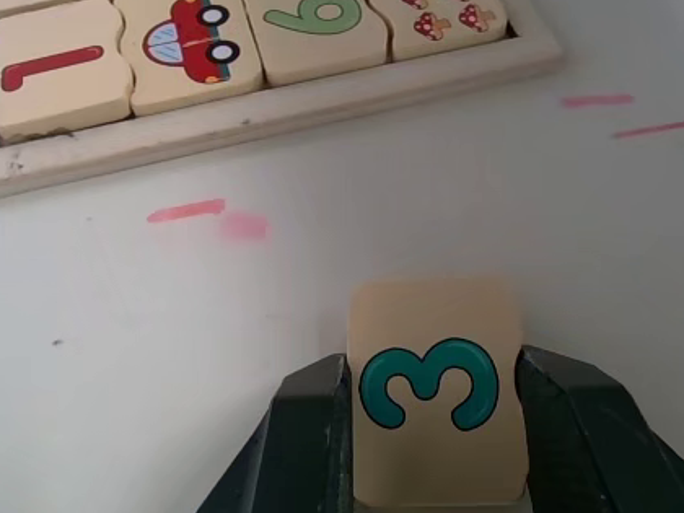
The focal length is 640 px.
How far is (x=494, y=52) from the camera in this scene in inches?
5.65

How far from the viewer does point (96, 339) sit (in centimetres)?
11.0

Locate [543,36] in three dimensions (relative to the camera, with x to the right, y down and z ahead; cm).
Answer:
(4.6, -5.0, 14.7)

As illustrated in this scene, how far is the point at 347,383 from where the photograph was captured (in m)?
0.09

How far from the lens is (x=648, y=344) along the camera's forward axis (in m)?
0.11

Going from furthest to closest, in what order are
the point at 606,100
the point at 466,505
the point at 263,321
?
the point at 606,100
the point at 263,321
the point at 466,505

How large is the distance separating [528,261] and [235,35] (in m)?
0.08

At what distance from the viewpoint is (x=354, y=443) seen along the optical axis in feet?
0.30

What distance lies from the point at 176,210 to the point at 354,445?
0.192 ft

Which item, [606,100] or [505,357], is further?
[606,100]

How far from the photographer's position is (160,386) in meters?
0.10

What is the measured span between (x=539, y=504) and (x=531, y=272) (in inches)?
1.76

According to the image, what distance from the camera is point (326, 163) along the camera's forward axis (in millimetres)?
130

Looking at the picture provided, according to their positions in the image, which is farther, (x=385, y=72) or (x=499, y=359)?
(x=385, y=72)

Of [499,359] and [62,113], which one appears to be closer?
[499,359]

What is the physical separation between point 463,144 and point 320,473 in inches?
3.29

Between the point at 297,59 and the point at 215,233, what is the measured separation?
44 millimetres

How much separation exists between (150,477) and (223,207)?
0.05 m

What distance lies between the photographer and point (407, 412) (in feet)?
0.30

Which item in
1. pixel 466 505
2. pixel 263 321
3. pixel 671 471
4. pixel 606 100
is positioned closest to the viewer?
pixel 671 471

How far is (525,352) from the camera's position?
0.09m

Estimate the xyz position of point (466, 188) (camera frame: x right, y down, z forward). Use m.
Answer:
(0.024, -0.013, 0.126)

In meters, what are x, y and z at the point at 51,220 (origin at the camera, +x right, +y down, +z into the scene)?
(-0.054, -0.006, 0.123)
